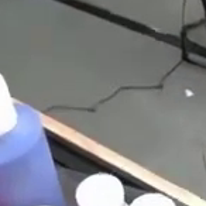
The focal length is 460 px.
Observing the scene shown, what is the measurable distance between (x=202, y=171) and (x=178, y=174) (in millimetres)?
82

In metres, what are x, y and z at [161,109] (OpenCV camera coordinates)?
(0.232, 0.025, 1.768)

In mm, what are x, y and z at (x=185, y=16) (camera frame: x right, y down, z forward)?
(418, -431, 2291)

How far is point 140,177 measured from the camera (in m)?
0.386

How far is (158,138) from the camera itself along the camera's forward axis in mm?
1644

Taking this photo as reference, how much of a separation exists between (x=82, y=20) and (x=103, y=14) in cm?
11.2

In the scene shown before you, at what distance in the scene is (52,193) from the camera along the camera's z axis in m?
0.270

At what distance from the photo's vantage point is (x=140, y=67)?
6.570ft

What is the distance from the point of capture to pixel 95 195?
0.258 meters

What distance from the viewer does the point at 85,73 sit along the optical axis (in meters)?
2.012

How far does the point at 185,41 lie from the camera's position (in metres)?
2.071

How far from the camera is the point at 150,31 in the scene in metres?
2.221

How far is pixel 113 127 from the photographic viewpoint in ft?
5.653

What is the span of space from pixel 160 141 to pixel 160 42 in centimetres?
65.7

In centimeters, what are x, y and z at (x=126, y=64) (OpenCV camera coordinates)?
(11.0, -16.7, 203.4)

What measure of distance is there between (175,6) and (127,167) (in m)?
2.099

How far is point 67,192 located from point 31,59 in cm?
189.6
